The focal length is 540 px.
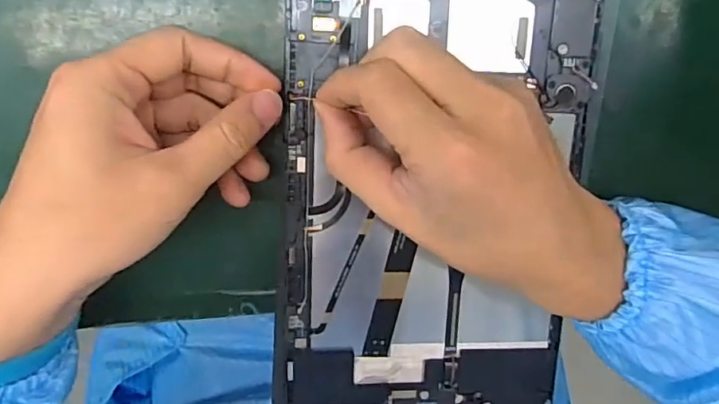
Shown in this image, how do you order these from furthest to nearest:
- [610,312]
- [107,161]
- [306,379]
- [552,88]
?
[306,379] → [552,88] → [610,312] → [107,161]

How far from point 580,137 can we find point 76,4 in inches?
10.09

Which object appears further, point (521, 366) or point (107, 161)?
point (521, 366)

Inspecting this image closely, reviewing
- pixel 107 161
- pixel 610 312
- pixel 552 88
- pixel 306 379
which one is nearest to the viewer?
pixel 107 161

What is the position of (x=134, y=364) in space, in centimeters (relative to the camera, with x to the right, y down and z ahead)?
(-18.3, 13.2, 45.3)

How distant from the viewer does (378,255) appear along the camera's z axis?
10.92 inches

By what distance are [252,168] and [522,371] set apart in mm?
185

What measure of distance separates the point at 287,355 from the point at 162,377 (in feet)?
0.72

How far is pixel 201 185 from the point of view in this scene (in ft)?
0.73

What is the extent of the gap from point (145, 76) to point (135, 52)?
0.41 inches

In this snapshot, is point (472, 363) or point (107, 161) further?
point (472, 363)

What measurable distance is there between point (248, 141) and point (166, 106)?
5.2cm

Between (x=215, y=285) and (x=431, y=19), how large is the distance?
186mm

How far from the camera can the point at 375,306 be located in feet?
0.93

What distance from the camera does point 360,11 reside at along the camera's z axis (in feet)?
0.80

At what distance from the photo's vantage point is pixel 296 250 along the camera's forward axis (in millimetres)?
273

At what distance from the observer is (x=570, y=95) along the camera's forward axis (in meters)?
0.26

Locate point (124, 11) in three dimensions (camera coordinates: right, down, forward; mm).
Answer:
(-113, -93, 261)

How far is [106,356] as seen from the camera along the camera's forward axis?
0.47 m

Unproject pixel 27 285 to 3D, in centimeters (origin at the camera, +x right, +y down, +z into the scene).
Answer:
(-12.3, 3.1, 20.7)

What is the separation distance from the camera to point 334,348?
29.0 cm

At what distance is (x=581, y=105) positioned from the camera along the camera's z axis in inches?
10.29
